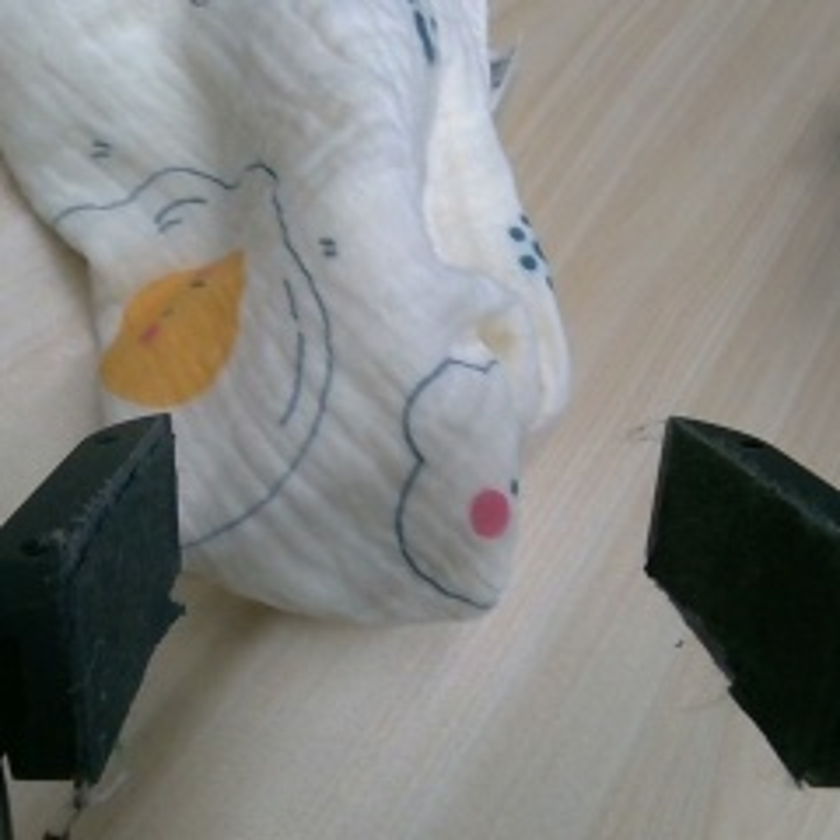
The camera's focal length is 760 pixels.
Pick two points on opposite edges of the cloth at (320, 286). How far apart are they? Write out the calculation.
Real size ≈ 9.2 cm
Edges: (97, 333), (536, 242)
Size in pixels = sqrt((536 - 97)^2 + (333 - 242)^2) = 448 px
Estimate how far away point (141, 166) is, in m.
0.151
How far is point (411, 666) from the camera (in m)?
0.159
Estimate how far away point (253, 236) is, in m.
0.133
